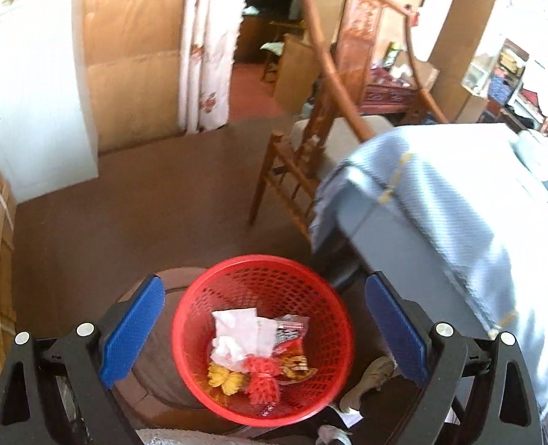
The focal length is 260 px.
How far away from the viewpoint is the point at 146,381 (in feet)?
1.061

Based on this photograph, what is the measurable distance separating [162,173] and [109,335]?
1.211 metres

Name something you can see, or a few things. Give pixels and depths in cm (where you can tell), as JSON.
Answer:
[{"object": "snack wrapper", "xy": [291, 327], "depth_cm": 33.1}, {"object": "red mesh basket", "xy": [261, 338]}, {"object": "round wooden stand", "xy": [164, 379], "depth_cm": 33.6}]

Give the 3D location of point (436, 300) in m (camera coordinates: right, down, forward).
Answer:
(0.137, 0.069, 0.179)

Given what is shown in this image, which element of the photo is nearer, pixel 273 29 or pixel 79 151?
pixel 79 151

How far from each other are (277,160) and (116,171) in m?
0.820

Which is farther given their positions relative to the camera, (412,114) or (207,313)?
(412,114)

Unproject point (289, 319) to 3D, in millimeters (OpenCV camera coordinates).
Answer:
(24, 146, 369)

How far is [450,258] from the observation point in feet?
0.525

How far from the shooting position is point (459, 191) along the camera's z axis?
16.9cm

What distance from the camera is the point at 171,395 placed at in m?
0.322

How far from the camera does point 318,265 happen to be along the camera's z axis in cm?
37.1

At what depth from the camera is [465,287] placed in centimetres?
15.0

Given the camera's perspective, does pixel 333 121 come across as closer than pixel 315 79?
Yes

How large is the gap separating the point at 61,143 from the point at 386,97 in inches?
81.49

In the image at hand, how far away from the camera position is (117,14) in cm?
73.5

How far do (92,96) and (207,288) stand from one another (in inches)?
52.34

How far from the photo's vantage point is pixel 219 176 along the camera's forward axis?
1216 millimetres
